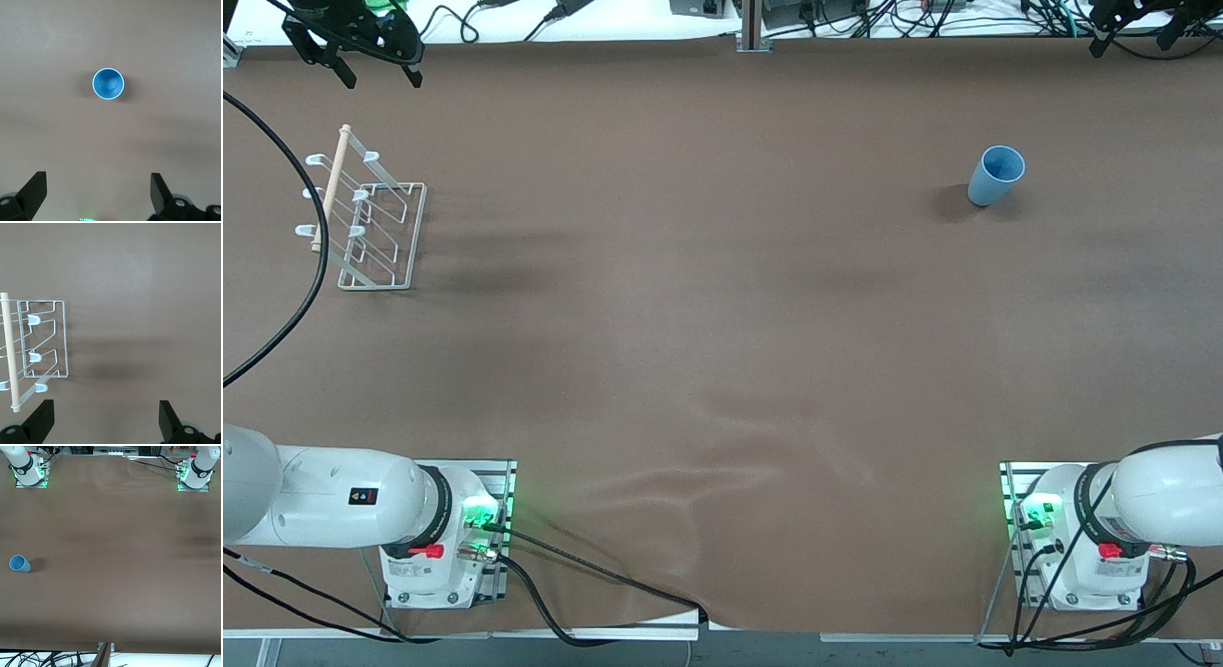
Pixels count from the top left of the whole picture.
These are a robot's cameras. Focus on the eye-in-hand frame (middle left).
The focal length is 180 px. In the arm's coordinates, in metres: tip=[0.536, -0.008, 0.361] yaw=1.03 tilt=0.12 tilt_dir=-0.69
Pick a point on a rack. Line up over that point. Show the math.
Rack: at (34, 356)
Spot straight below the gripper: (117, 331)
Offset right in the image ≈ -0.171 m
Offset up in the image ≈ -0.024 m
Image right, in the arm's axes = (cos(yaw), sin(yaw)) = (cos(1.03), sin(1.03)) = (0.515, 0.857)
Image up, in the arm's axes = (-sin(yaw), cos(yaw)) = (-0.857, 0.515)
Move = offset right * image right + offset up * image up = -0.171 * (0.515, 0.857) + (-0.024) * (-0.857, 0.515) = (-0.067, -0.159) m
Target = tip + move = (0.536, -0.008) + (-0.067, -0.159) = (0.469, -0.167) m
Length of the move = sqrt((-0.067)^2 + (-0.159)^2) = 0.173 m
Lined up before the move (within 0.02 m)? 0.173 >= 0.02, so no
